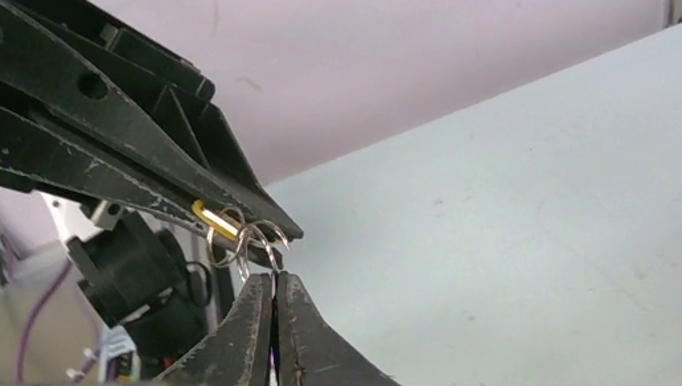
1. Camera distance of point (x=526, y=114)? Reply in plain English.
Looks like 729 mm.
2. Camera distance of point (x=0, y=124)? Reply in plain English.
Looks like 164 mm.
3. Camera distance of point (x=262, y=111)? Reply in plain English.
Looks like 781 mm.
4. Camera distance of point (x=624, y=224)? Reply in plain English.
Looks like 533 mm.
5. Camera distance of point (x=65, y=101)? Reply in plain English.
Looks like 168 mm.
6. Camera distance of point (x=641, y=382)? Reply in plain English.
Looks like 404 mm.
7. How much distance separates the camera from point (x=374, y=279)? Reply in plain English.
I'd say 557 mm.
